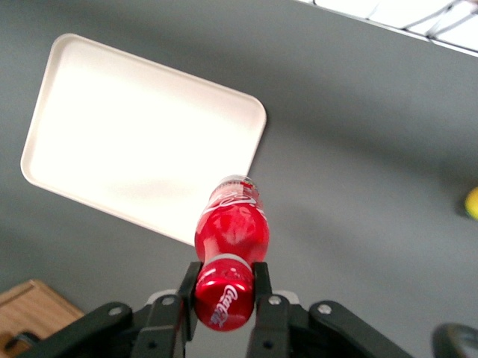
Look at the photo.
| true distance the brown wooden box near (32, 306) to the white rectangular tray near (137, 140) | 325 millimetres |
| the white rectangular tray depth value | 489 millimetres |
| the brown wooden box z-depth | 471 millimetres |
